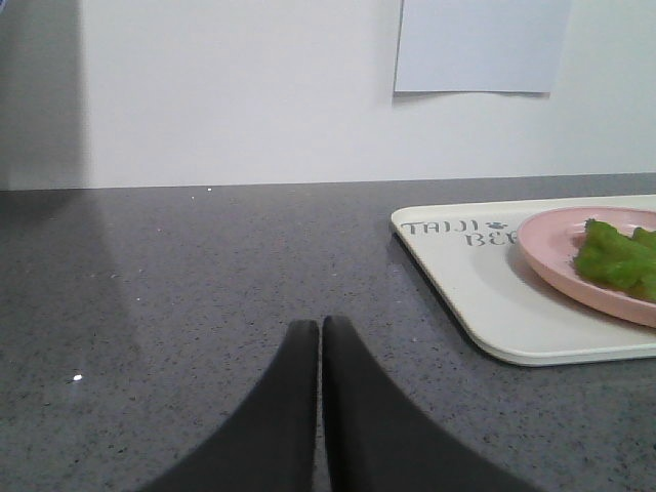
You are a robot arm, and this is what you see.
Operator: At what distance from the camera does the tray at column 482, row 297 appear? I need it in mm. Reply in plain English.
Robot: The tray at column 482, row 297 has a depth from the camera of 386 mm.
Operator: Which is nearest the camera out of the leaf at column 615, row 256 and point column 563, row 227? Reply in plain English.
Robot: Of the leaf at column 615, row 256 and point column 563, row 227, the camera is closer to the leaf at column 615, row 256.
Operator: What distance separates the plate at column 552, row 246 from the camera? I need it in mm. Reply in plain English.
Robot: Judging by eye, the plate at column 552, row 246 is 451 mm from the camera.
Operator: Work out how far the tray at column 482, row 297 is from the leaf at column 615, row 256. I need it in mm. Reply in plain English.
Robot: In the real scene, the tray at column 482, row 297 and the leaf at column 615, row 256 are separated by 114 mm, point to point.
